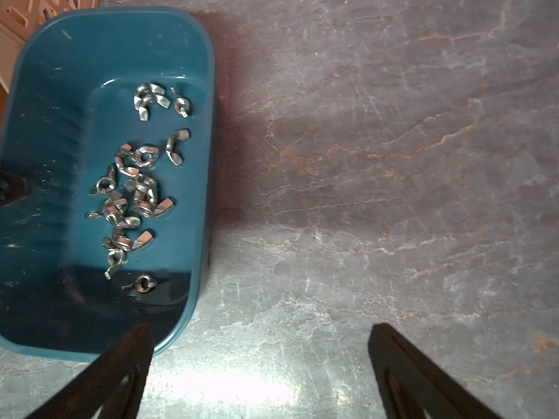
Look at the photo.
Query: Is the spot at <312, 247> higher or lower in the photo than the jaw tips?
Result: higher
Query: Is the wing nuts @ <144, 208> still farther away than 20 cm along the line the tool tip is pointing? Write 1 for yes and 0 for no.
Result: 0
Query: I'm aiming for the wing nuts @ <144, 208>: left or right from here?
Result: left
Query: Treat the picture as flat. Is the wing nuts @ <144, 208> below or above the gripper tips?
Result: above
